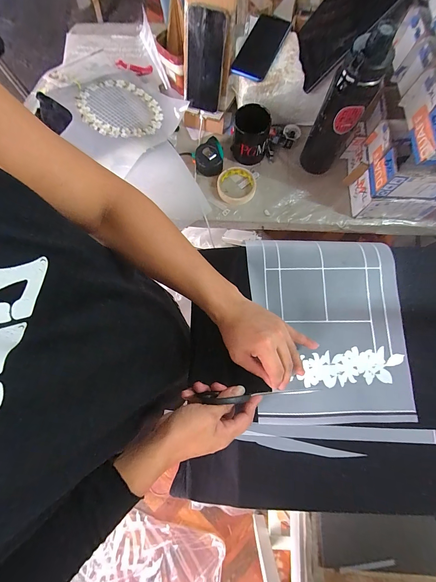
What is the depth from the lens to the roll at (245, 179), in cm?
63.9
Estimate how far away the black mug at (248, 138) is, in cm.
61.0
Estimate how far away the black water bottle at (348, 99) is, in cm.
53.3
